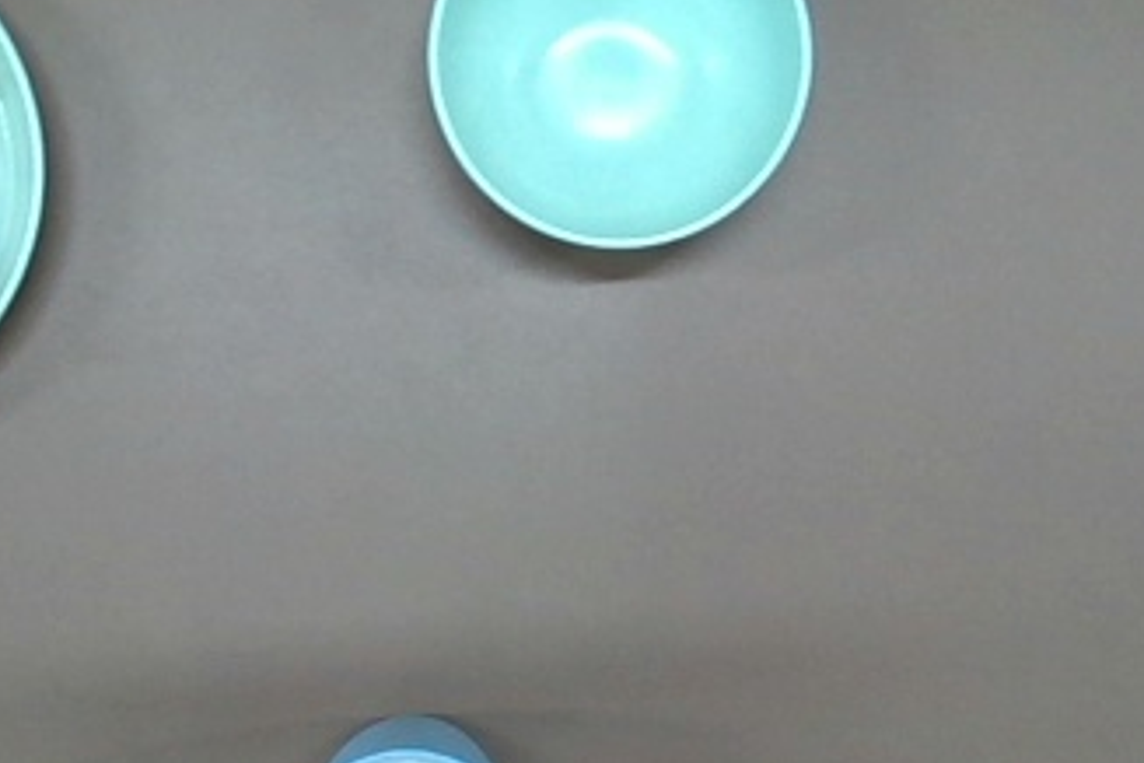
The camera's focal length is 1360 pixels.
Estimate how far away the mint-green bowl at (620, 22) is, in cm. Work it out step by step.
Actual span ≈ 13.6 cm
Opposite edges: (428, 54), (809, 54)
Span in pixels = 809 - 428 = 381 px
Depth = focal length · actual span / span in pixels = 1360 · 13.6 / 381 = 48.5 cm
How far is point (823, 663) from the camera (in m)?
0.544
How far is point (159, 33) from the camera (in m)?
0.519
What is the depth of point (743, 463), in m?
0.538
